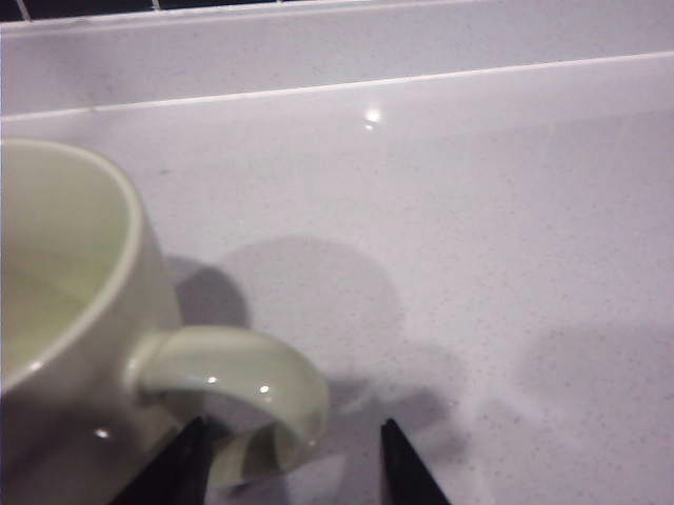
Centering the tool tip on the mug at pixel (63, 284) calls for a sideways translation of 8 cm left.
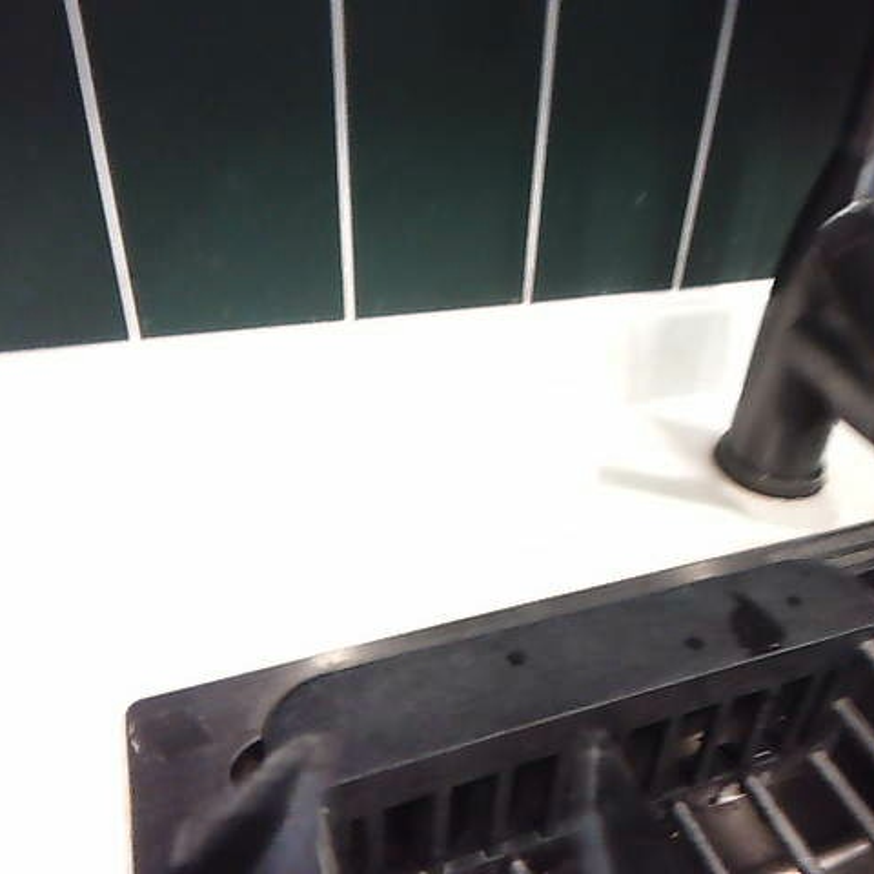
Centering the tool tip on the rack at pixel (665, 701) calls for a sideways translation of 5 cm right.
